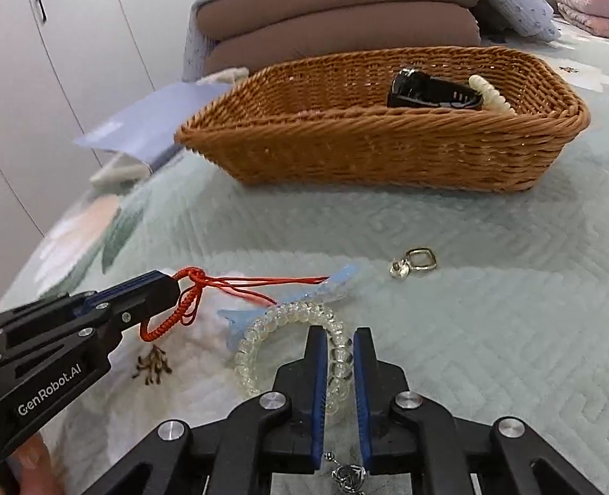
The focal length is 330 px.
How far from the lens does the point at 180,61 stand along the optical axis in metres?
1.344

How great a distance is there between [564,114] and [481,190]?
2.98 inches

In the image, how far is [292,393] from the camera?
0.087 meters

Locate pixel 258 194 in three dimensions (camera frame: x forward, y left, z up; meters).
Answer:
(0.255, 0.036, 0.041)

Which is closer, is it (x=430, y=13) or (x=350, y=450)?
(x=350, y=450)

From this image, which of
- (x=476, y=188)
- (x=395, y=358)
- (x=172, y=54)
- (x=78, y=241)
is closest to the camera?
(x=395, y=358)

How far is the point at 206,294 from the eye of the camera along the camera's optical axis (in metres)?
0.192

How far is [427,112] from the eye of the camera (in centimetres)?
15.3

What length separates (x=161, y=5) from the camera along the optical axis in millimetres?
1152

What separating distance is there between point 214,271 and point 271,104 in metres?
0.213

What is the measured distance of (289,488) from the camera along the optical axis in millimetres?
102

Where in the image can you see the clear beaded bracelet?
(288,325)

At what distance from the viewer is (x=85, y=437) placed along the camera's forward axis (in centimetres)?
13.7

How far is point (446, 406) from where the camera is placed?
0.107 meters

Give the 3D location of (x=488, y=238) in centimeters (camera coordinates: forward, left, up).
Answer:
(16.1, -10.0, 0.5)

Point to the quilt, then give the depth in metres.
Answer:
[558,325], 0.111 metres

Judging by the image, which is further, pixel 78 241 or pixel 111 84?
pixel 111 84

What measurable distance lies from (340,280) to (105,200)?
0.363m

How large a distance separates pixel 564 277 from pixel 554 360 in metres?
0.048
